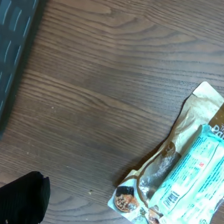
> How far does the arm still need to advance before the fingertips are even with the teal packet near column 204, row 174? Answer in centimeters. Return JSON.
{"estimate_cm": 12.2}
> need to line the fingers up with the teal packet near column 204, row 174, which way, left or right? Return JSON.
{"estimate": "right"}
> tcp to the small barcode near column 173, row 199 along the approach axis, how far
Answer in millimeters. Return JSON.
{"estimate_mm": 110}
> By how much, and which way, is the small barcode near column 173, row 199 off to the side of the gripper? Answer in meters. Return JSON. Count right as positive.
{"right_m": 0.039}
